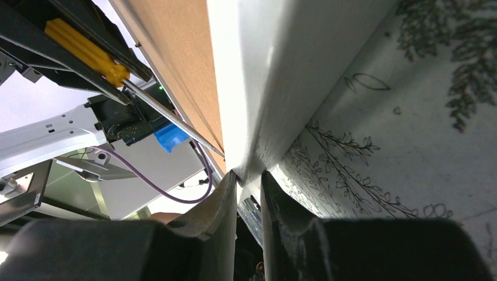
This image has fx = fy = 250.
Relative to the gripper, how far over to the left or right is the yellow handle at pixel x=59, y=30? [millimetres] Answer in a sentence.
Measured sideways from the fingers, the position of the yellow handle at pixel x=59, y=30 is 127mm to the left.
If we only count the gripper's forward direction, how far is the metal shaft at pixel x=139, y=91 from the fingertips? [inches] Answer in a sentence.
Only counting the approach direction, the metal shaft at pixel x=139, y=91 is forward of the fingertip plane by 2.6in.
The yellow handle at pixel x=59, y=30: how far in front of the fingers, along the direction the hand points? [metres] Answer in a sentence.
The forward offset of the yellow handle at pixel x=59, y=30 from the gripper's fingertips along the gripper's axis is 0.082m.
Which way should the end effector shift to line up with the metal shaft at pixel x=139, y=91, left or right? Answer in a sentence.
Relative to the gripper, the metal shaft at pixel x=139, y=91 is on the left.
